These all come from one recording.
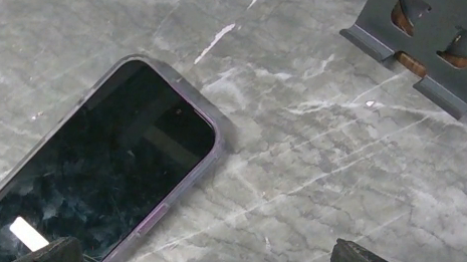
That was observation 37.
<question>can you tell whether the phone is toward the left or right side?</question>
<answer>left</answer>
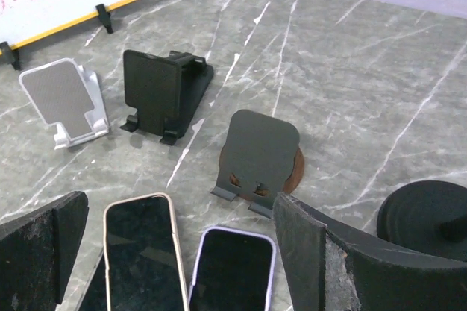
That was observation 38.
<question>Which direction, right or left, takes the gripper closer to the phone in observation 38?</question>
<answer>left</answer>
